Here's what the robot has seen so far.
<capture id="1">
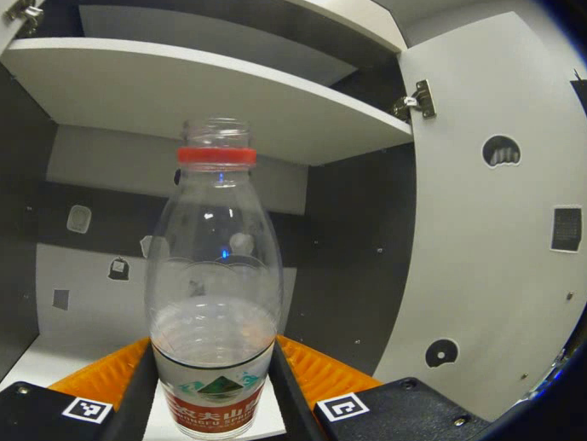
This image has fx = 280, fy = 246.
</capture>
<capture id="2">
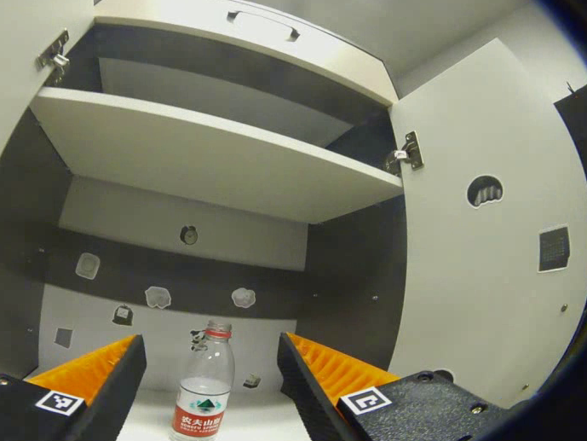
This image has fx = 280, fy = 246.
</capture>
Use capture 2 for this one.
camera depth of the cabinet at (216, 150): 28.1 cm.
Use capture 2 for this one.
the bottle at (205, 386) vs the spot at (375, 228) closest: The bottle at (205, 386).
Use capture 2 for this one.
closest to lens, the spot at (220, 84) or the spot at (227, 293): The spot at (220, 84).
